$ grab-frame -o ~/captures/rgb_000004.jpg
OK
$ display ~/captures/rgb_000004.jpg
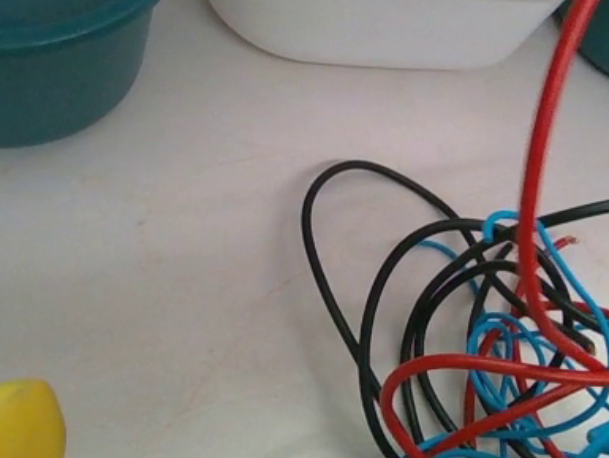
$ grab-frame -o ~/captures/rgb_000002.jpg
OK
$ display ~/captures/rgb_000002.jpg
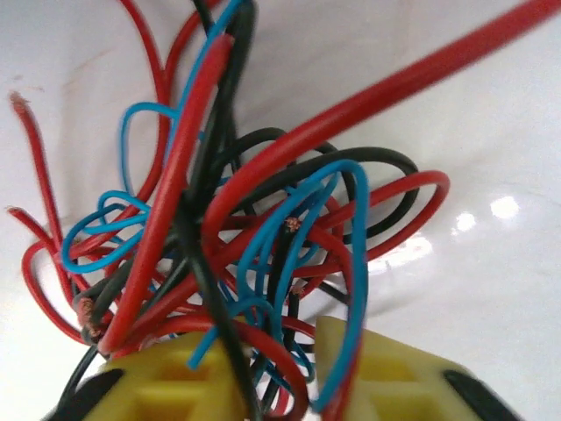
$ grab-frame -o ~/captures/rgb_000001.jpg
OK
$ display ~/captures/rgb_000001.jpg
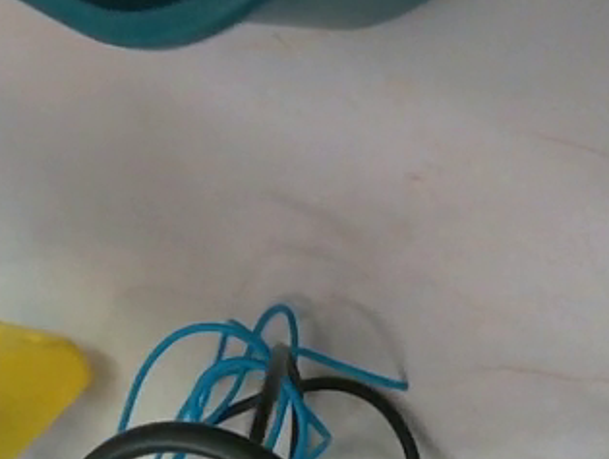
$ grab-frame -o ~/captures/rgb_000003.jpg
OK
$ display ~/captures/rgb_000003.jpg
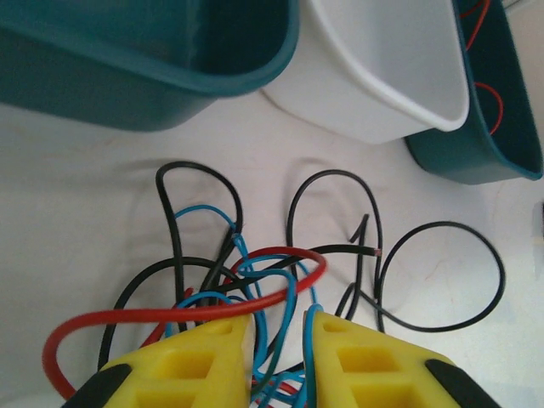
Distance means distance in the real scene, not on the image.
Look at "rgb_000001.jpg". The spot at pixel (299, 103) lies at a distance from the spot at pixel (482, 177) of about 5.2 centimeters.
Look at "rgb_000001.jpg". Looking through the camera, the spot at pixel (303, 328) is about 19.2 centimeters away.
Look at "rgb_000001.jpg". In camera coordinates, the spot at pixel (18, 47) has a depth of 26.3 centimeters.
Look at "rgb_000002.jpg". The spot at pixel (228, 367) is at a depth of 6.6 centimeters.
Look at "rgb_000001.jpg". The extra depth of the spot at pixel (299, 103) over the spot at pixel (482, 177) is 3.0 centimeters.
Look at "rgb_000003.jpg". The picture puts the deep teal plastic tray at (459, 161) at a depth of 27.3 centimeters.
